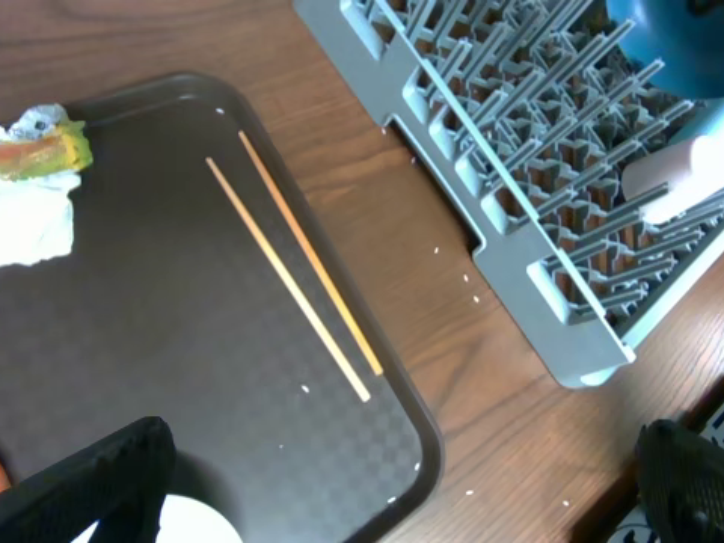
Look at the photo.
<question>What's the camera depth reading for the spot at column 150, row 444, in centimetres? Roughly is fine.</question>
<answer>9</answer>
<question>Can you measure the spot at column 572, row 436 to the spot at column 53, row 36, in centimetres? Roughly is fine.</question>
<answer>57</answer>
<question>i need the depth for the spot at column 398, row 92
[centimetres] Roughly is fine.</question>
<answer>43</answer>
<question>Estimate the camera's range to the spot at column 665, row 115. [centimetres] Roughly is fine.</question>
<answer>51</answer>
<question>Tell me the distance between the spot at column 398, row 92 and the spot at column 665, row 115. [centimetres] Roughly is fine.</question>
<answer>31</answer>
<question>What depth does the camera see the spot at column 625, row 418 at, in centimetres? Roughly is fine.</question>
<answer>47</answer>
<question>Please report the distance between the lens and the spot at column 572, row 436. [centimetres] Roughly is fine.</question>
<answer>45</answer>
